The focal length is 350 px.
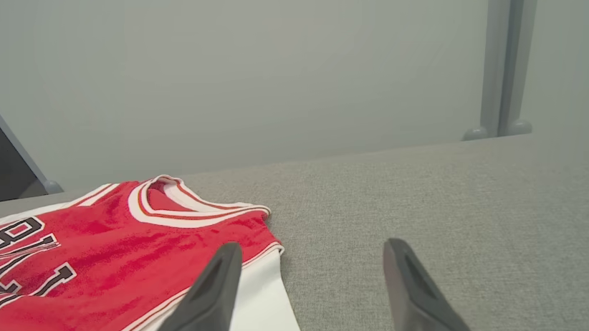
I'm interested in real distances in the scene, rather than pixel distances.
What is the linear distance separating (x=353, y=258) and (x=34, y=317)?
20.4 cm

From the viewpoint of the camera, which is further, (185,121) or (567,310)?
(185,121)

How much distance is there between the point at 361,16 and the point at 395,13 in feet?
0.16

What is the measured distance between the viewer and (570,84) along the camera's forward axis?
0.53m

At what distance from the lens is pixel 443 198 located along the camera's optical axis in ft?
0.86

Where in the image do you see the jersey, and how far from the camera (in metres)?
(29,291), 0.248 metres

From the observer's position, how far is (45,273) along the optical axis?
0.26 m

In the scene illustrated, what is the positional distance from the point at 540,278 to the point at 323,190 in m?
0.17

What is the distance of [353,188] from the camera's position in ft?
0.98

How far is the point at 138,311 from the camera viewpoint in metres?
0.21

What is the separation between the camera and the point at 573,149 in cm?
28.8

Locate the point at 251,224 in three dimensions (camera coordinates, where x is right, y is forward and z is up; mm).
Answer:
(-31, 261, -44)

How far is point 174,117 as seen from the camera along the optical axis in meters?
0.66

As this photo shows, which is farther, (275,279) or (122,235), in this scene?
(122,235)

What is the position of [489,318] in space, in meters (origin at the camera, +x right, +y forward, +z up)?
(0.100, 0.171, -0.078)

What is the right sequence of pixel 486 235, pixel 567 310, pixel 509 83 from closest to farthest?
pixel 567 310 < pixel 486 235 < pixel 509 83

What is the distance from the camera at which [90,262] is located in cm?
26.3

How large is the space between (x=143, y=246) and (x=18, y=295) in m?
0.08
